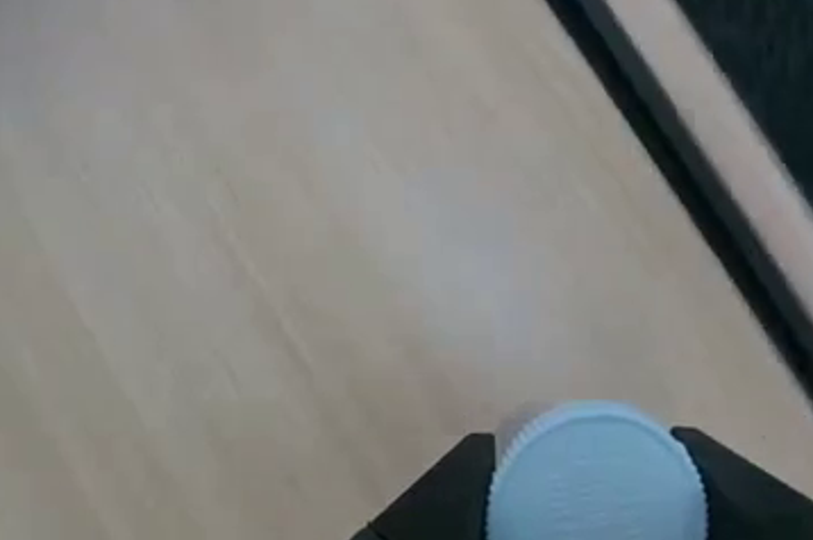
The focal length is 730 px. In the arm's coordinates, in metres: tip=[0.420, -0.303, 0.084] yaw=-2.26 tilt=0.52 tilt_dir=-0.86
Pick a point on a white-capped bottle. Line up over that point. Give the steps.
White-capped bottle: pixel (596, 516)
Spot straight below the gripper: (574, 463)
Error right in the picture ≈ -0.003 m
Error up in the picture ≈ -0.005 m
Picture right, in the arm's axes = (cos(yaw), sin(yaw)) = (cos(-2.26), sin(-2.26)) = (-0.636, -0.772)
Picture up, in the arm's axes = (-sin(yaw), cos(yaw)) = (0.772, -0.636)
Move = error right × picture right + error up × picture up = -0.003 × (-0.636, -0.772) + (-0.005) × (0.772, -0.636) = (-0.002, 0.005) m
New position = tip + move = (0.420, -0.303) + (-0.002, 0.005) = (0.418, -0.298) m
Distance to move = √((-0.002)² + 0.005²) = 0.005 m
Lined up already (within 0.02 m)? 0.005 < 0.02, so yes
